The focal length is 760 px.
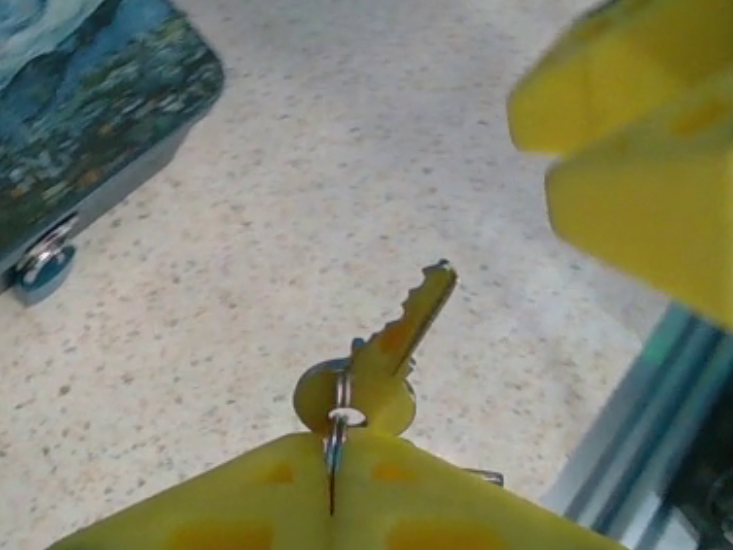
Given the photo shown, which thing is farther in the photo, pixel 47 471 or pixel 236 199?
pixel 236 199

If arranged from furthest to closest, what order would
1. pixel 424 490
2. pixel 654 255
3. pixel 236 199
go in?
pixel 236 199, pixel 654 255, pixel 424 490

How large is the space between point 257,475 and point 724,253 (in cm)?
8.1

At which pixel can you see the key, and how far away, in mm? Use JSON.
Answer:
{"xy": [395, 341], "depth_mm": 89}

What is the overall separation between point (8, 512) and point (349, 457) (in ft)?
0.789

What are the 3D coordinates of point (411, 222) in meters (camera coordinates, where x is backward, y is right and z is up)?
(-0.381, 0.022, 0.027)

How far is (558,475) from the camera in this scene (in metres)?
0.386

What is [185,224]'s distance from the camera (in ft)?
1.077

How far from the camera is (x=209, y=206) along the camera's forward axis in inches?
13.17

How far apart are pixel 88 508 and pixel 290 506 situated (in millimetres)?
245

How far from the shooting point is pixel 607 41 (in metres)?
0.174

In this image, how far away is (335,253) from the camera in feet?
1.174

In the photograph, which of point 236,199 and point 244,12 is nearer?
point 236,199

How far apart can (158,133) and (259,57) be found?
12.5cm

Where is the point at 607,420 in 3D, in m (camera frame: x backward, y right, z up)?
(-0.407, 0.124, -0.074)

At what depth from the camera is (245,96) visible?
0.354 m

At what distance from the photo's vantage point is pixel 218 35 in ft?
1.163

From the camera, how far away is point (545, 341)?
1.317 feet
